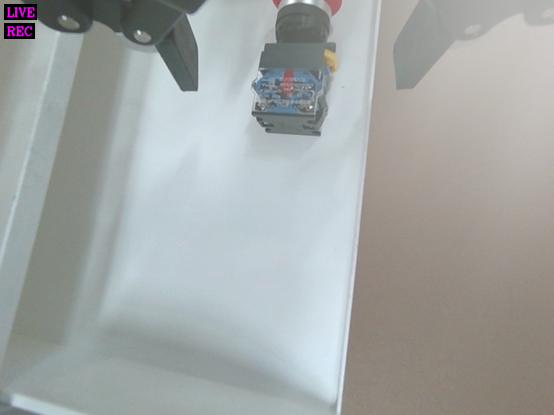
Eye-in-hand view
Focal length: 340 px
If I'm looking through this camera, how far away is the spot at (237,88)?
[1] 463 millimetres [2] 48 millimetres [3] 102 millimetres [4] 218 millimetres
4
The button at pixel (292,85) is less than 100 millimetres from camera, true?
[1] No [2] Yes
1
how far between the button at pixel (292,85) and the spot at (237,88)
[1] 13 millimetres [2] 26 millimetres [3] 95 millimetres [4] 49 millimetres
4
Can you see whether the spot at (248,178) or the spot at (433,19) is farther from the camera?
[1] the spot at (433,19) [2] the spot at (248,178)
2
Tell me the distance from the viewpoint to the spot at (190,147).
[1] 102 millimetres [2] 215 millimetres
2
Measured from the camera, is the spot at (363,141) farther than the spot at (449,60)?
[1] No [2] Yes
1
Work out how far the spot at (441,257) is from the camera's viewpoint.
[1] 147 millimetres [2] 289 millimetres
2
